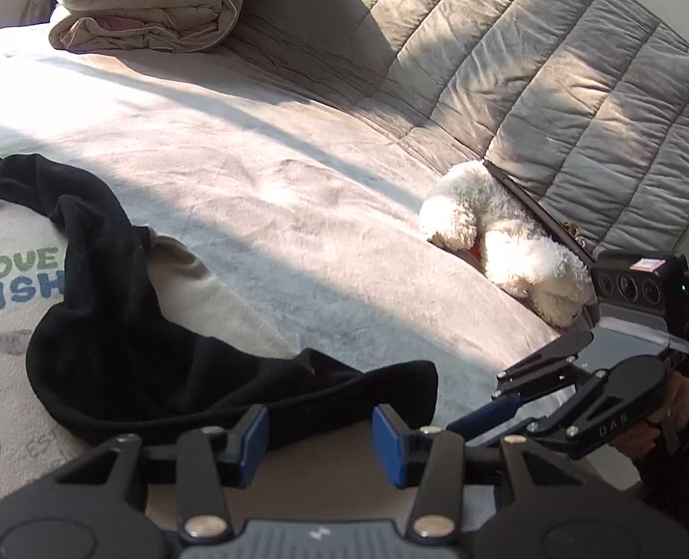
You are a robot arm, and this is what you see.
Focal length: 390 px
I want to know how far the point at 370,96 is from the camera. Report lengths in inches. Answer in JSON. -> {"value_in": 31.2}
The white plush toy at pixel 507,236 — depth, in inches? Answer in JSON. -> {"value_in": 20.6}
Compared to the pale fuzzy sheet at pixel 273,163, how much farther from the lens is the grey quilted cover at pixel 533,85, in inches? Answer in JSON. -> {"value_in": 5.2}
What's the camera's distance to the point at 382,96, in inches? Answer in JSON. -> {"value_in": 31.0}
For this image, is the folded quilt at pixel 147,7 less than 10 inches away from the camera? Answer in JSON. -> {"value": false}
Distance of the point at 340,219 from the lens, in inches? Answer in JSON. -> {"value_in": 17.6}
